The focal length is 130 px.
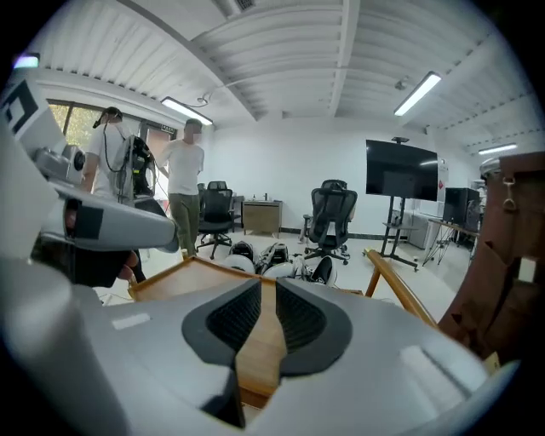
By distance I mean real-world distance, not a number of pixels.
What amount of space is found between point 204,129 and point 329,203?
11.971ft

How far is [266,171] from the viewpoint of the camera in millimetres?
2830

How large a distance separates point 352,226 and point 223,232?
2531mm

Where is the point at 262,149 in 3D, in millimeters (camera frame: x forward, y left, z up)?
(2776, 181, 1532)

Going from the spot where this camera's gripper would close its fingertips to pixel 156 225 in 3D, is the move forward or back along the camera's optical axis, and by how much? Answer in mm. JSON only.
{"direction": "back", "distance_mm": 24}

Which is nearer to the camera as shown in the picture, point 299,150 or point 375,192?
point 375,192

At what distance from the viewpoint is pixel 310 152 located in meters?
2.52

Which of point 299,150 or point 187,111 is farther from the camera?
point 299,150

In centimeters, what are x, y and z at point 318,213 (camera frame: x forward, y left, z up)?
(144.0, -56.5, 2.5)

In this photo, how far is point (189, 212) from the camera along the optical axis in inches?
55.75

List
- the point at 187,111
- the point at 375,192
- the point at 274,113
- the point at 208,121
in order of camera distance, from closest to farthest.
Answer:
1. the point at 375,192
2. the point at 187,111
3. the point at 208,121
4. the point at 274,113

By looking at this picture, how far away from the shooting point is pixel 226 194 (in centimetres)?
207.7

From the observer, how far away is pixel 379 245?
206.2cm

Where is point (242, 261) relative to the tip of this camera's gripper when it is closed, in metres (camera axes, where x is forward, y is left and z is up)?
(0.989, 0.246, -0.363)

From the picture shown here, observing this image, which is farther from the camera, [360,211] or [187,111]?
[360,211]

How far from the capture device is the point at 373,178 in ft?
4.31

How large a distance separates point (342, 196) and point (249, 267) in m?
1.23

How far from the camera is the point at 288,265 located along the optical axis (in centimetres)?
102.5

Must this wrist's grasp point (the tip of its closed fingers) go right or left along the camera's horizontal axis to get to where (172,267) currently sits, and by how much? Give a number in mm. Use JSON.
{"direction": "left", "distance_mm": 362}

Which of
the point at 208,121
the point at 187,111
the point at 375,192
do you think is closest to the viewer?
the point at 375,192

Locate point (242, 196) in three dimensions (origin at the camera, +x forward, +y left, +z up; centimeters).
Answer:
(303.2, 68.2, 46.3)

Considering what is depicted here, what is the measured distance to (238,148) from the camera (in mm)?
2929

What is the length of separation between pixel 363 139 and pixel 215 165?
3634 millimetres

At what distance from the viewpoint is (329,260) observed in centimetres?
106.0

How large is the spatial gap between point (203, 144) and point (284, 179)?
2405mm

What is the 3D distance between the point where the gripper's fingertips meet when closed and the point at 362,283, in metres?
1.65

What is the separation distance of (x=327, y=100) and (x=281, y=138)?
126.6 centimetres
